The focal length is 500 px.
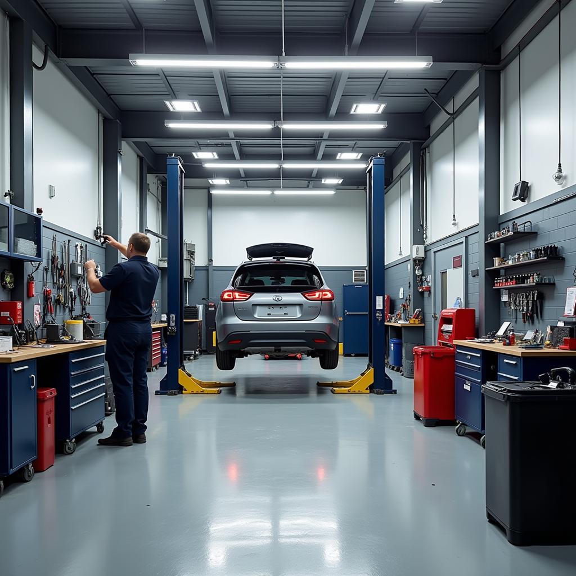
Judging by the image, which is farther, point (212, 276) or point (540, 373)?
point (212, 276)

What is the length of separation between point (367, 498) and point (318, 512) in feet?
1.17

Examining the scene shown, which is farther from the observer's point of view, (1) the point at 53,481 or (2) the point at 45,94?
(2) the point at 45,94

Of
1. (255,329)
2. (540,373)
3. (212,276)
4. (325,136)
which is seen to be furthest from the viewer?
(212,276)

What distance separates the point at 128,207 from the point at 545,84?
286 inches

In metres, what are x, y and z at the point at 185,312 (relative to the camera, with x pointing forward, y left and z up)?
(11.14, 2.31, -0.55)

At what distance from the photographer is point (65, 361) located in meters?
3.77

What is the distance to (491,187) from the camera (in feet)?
19.3

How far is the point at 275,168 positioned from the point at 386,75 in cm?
486

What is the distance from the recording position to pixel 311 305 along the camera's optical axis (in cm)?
546

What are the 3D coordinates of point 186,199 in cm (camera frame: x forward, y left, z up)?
(1312, 269, 234)

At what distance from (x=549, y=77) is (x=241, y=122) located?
412 cm

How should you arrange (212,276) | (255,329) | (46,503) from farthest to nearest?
(212,276) > (255,329) > (46,503)

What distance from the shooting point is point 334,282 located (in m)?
13.1

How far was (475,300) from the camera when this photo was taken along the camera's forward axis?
6.58 meters

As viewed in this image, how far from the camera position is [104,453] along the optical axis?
12.2 feet

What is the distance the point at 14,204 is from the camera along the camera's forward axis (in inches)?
191

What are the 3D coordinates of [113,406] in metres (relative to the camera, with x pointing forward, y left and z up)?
(5.20, 1.82, -1.25)

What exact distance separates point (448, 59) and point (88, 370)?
5.42 m

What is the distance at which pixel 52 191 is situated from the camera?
19.4 feet

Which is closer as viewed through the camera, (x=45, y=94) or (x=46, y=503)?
(x=46, y=503)

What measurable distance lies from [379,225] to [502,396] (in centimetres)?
408

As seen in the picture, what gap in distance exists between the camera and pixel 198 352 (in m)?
11.3
